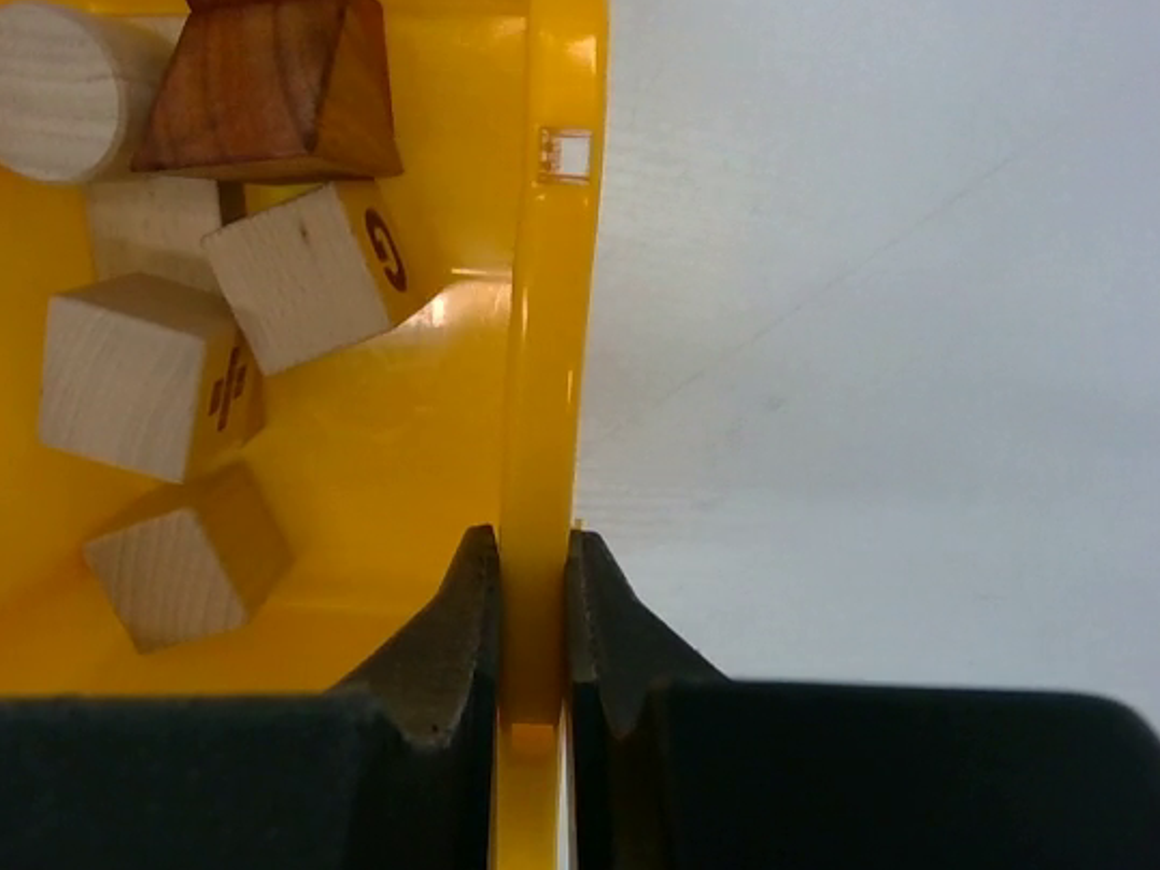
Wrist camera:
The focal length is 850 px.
- Is the wooden blocks less broad than 2 centimeters? Answer yes or no.
= No.
- Given that the wooden blocks won't move, must the yellow bin seen at column 552, row 285 go left or right to reach it?
= left
- In this wrist-camera image, is the wooden blocks farther from the camera than the yellow bin seen at column 552, row 285 or closer to it?
= farther
